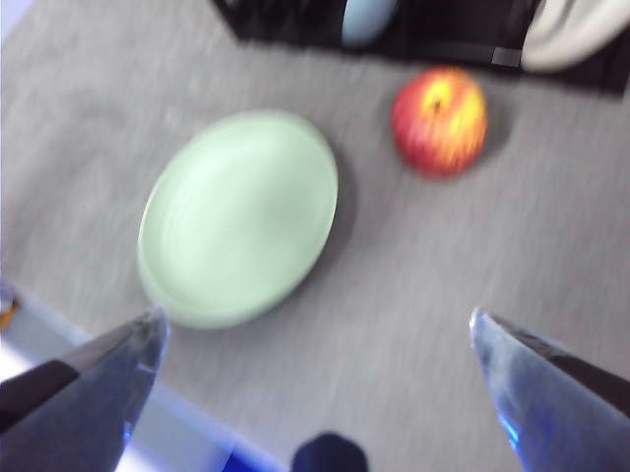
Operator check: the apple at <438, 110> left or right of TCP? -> Right.
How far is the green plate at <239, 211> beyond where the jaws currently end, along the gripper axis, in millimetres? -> ~296 millimetres.
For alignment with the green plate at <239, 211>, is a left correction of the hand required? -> Yep.
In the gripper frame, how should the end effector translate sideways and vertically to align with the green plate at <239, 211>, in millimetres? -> 80 millimetres to the left / 63 millimetres down.
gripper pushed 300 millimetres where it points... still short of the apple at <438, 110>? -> Nope.
